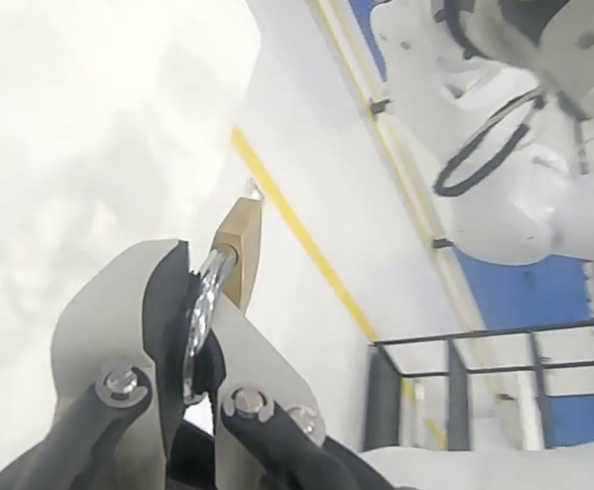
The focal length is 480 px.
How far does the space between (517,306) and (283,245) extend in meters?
3.689

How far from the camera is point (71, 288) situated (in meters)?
0.270

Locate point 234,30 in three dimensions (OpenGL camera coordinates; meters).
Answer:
(-0.073, 0.249, -0.564)

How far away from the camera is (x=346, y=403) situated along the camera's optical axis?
228.5 cm

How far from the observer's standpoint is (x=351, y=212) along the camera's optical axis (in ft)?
9.249

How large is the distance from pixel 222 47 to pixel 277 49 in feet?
6.401

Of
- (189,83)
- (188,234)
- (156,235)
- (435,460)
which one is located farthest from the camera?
(435,460)

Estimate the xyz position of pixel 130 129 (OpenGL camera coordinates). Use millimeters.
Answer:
(-126, 89, -353)

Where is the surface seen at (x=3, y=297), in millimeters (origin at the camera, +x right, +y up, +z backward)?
(-155, -27, -226)

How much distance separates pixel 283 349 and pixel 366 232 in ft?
4.360

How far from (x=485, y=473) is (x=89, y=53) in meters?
0.503

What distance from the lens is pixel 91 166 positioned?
1.004ft

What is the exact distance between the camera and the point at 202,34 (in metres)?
0.492

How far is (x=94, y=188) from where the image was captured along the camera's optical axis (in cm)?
30.5

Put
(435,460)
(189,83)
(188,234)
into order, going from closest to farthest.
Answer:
(188,234)
(189,83)
(435,460)

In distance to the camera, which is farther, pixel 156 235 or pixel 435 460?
pixel 435 460

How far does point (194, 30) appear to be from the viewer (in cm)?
47.8

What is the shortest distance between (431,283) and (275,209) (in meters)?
2.704

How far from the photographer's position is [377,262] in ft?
10.113

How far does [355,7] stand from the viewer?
304.1cm

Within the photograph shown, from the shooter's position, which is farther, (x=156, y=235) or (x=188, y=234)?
(x=188, y=234)

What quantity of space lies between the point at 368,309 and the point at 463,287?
8.023 feet

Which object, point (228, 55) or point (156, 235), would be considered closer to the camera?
point (156, 235)
